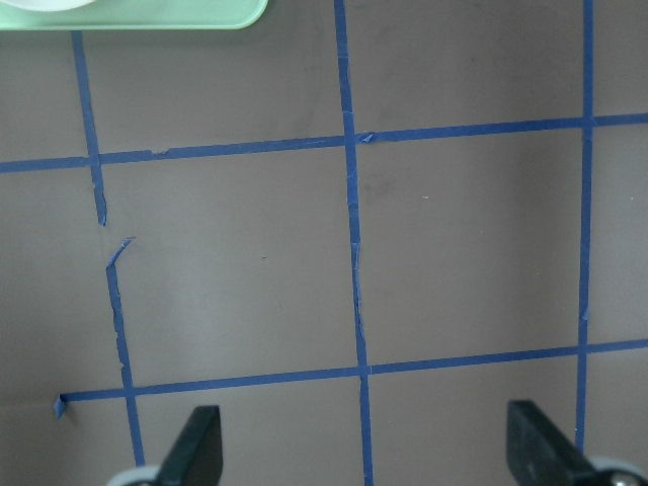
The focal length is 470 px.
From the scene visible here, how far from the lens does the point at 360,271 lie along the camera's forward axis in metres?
0.48

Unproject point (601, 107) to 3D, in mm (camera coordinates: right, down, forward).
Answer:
(274, -135, 463)

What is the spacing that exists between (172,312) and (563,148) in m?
0.42

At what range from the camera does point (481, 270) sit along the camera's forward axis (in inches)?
19.13

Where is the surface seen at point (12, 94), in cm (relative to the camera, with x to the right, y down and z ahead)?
(-28.8, -13.8, 43.0)

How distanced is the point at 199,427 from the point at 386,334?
1.242ft

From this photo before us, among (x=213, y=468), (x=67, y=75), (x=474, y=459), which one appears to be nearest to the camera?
(x=213, y=468)

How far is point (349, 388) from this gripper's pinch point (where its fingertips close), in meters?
0.35

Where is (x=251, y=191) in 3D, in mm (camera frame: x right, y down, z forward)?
(-72, -52, 458)

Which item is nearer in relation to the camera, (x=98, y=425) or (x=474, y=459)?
(x=98, y=425)

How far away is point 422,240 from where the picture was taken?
0.48m

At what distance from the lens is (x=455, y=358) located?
502 mm

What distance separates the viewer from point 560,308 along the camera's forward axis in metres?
0.50

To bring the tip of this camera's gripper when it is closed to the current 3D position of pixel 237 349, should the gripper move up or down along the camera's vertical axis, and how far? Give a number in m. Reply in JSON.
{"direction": "down", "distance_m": 0.051}

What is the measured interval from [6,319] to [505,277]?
19.96 inches

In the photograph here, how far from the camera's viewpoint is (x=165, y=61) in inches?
17.05

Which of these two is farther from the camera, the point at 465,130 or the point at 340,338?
the point at 340,338

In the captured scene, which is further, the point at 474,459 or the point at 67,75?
the point at 474,459

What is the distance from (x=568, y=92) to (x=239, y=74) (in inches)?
12.56

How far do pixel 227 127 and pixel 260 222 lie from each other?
9.6 cm

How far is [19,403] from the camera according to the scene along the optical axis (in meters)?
0.48

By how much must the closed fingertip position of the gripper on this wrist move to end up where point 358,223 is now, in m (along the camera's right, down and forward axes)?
(0.021, -0.079, 0.309)

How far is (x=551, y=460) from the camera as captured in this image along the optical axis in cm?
11.6

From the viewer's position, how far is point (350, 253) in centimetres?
47.5

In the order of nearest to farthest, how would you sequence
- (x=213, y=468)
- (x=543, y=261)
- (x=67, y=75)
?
1. (x=213, y=468)
2. (x=67, y=75)
3. (x=543, y=261)

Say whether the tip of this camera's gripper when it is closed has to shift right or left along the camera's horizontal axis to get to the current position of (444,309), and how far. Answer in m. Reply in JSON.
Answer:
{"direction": "right", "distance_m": 0.113}

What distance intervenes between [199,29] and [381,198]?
23.1 centimetres
